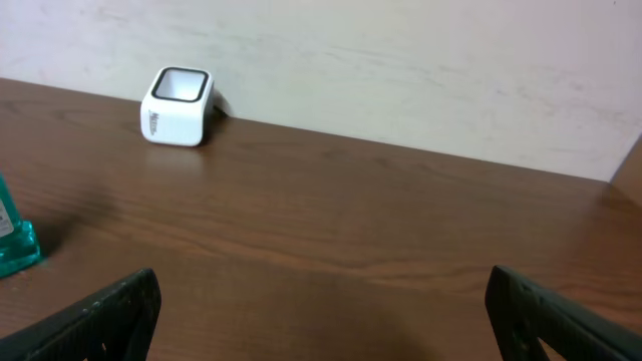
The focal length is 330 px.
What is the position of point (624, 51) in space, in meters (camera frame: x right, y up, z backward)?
(0.489, 0.204, -0.516)

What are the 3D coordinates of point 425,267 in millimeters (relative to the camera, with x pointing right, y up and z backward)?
(115, -94, -347)

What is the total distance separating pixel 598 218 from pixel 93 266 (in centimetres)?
66.6

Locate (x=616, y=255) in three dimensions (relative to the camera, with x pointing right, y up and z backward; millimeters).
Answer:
(387, -99, -418)

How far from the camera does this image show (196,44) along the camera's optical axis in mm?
550

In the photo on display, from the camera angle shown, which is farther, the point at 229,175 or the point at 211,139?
the point at 211,139

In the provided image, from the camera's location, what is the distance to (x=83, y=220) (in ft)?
1.08

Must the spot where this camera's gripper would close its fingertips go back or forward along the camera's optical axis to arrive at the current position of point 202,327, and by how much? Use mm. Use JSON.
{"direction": "forward", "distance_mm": 157}

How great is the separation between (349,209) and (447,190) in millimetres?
179

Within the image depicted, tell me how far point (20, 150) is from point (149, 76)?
237 millimetres

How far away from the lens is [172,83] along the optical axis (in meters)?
0.49

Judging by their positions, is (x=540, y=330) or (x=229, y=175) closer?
(x=540, y=330)

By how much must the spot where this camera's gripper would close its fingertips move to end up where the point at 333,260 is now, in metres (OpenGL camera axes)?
(0.016, -0.049, -0.241)

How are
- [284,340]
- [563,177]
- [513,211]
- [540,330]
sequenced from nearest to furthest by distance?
[540,330] < [284,340] < [513,211] < [563,177]

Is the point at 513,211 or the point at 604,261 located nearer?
the point at 604,261

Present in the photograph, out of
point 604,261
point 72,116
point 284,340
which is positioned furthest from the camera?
point 72,116

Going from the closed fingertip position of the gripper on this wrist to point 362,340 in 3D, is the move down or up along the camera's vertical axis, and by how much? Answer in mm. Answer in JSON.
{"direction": "down", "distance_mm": 96}

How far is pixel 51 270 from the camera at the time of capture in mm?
274

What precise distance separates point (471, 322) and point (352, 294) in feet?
0.36

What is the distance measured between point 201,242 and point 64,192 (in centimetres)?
17.7

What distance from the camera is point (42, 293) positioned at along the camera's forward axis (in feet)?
0.84

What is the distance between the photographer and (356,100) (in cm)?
58.1

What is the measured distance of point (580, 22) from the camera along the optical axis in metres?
0.50

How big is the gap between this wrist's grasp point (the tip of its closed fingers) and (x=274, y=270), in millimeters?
227

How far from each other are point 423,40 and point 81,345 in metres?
0.57

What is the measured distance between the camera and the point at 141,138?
0.49 metres

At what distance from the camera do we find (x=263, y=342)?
249 mm
